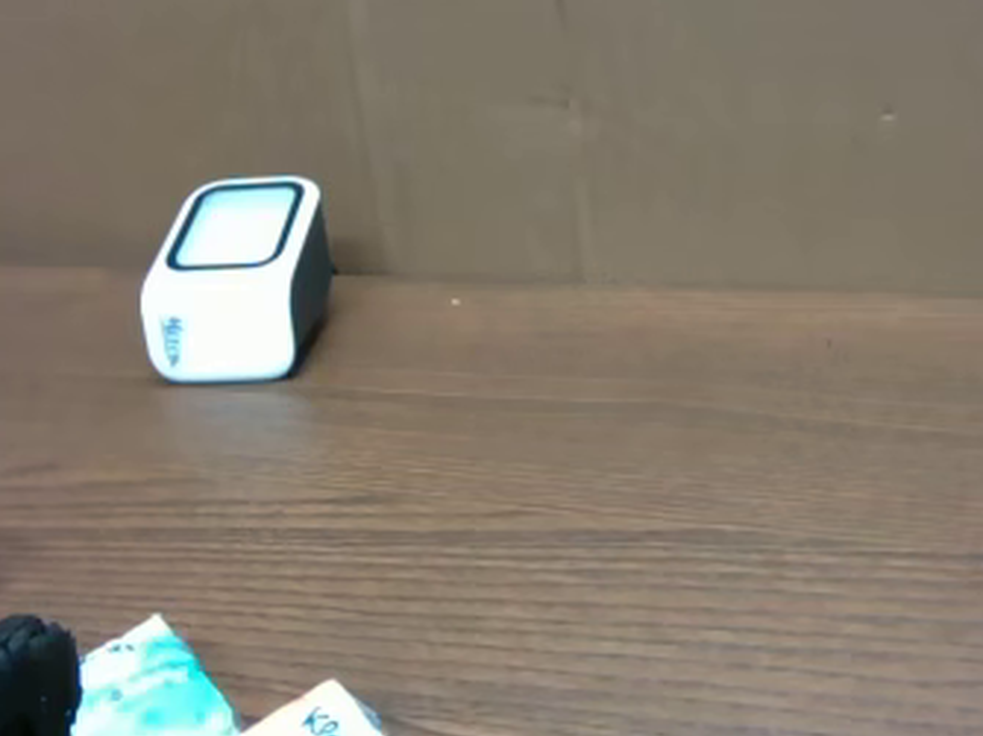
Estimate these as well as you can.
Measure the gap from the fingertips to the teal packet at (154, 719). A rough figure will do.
10 inches

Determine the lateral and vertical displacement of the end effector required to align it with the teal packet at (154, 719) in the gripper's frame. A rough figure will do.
left 5 inches, down 6 inches

